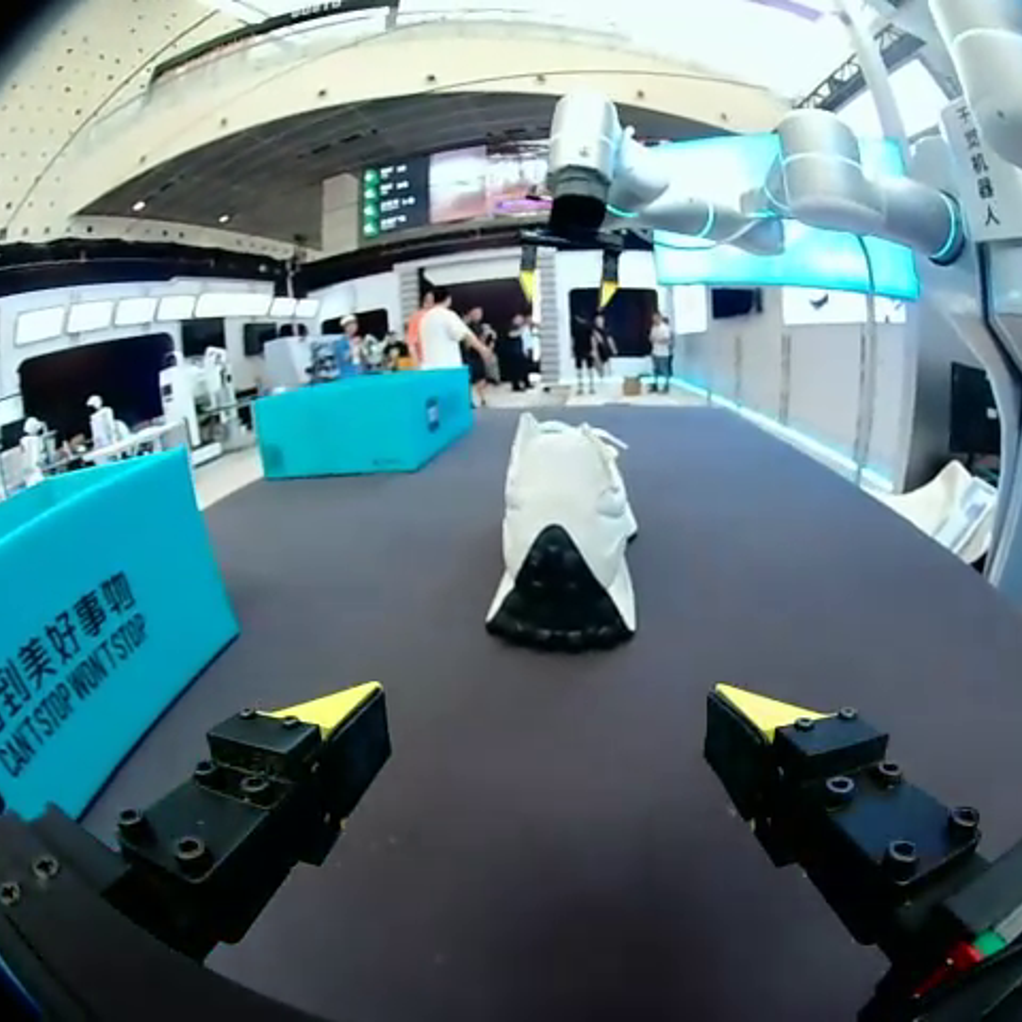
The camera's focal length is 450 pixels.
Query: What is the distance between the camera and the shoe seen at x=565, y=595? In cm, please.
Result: 24.4cm
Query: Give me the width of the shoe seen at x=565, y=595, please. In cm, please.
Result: 7.1cm
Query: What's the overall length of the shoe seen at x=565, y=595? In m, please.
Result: 0.129m
